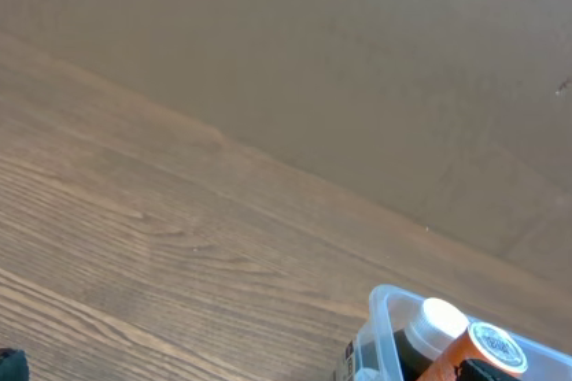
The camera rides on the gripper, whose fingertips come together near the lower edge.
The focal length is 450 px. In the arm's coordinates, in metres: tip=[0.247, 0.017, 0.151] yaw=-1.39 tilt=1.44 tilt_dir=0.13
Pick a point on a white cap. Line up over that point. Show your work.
White cap: pixel (439, 322)
Going straight down, the gripper lands: below the image
Offset right in the image ≈ 0.137 m
Offset up in the image ≈ 0.107 m
Image right, in the arm's axes = (cos(yaw), sin(yaw)) = (cos(-1.39), sin(-1.39)) = (0.180, -0.984)
Image up, in the arm's axes = (-sin(yaw), cos(yaw)) = (0.984, 0.180)
Move = offset right × image right + offset up × image up = 0.137 × (0.180, -0.984) + 0.107 × (0.984, 0.180) = (0.130, -0.116) m
New position = tip + move = (0.247, 0.017) + (0.130, -0.116) = (0.377, -0.099) m
Length of the move = √(0.130² + (-0.116)²) = 0.174 m
Lined up before the move (within 0.02 m)? 0.174 ≥ 0.02, so no
